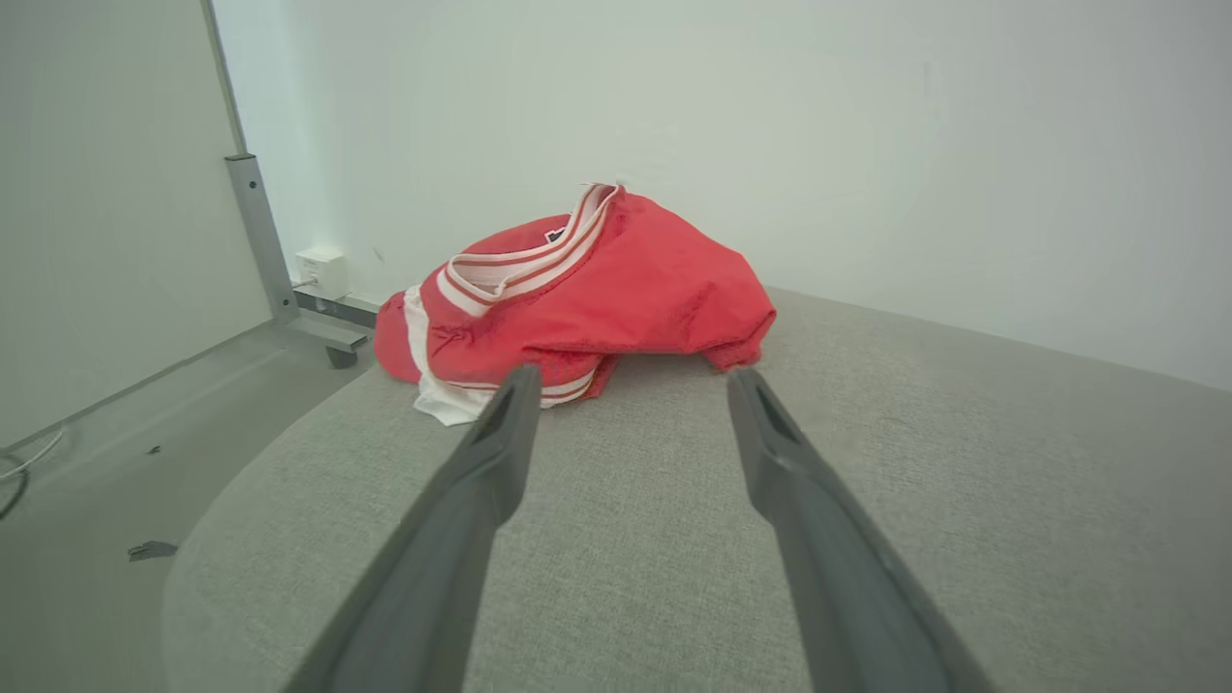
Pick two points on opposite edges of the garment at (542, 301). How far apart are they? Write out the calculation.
Physical size ≈ 29.7 cm
Opposite edges: (375, 337), (744, 259)
Apparent size = √((744 − 375)² + (337 − 259)²) = 377 px
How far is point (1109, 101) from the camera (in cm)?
50.3
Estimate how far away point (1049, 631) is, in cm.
20.7
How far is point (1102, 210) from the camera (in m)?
0.551
